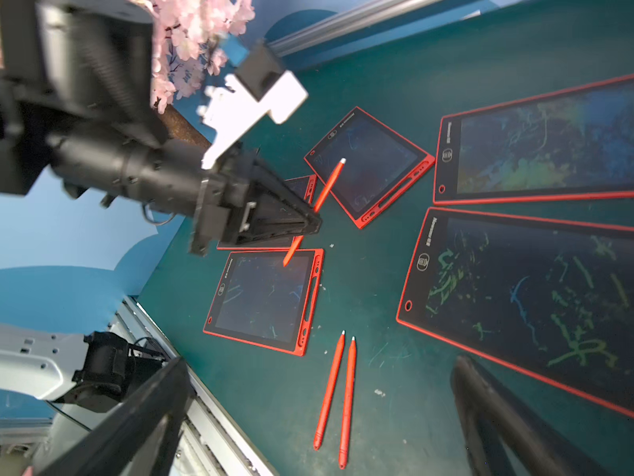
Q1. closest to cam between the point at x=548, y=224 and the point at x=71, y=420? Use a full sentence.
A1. Of the point at x=71, y=420 and the point at x=548, y=224, the one nearer the lens is the point at x=548, y=224.

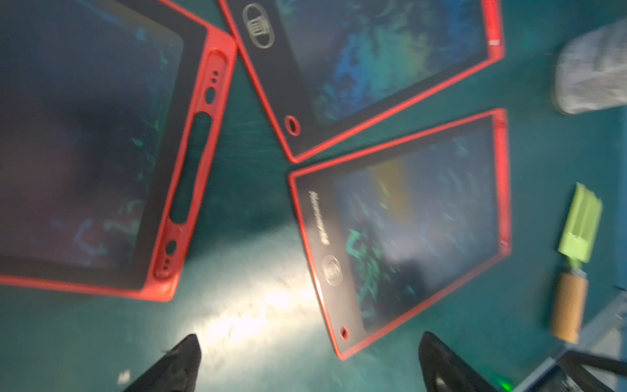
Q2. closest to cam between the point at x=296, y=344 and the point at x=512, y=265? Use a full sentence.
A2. Of the point at x=512, y=265 and the point at x=296, y=344, the one nearer the lens is the point at x=296, y=344.

